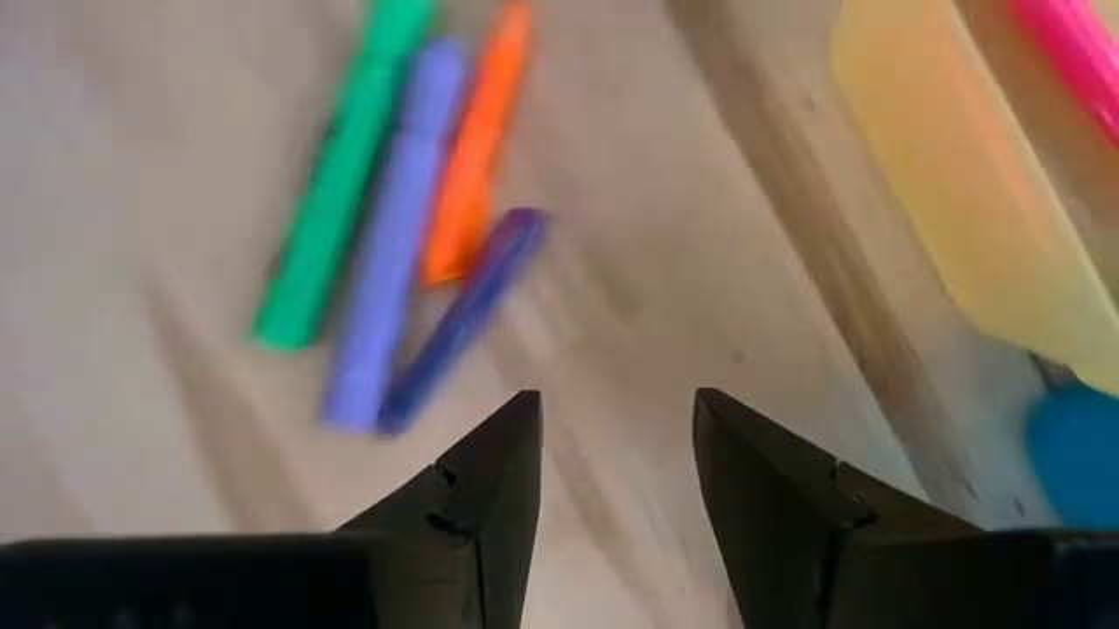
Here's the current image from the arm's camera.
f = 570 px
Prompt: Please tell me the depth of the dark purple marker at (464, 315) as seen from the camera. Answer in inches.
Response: 6.9 in.

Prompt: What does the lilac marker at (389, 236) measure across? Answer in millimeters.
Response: 19 mm.

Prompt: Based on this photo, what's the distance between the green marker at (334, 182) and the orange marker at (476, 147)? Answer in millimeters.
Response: 43 mm.

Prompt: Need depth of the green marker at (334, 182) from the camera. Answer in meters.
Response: 0.166 m.

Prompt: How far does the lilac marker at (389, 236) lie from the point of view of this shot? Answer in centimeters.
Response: 16.7 cm.

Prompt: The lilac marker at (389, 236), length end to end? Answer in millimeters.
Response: 120 mm.

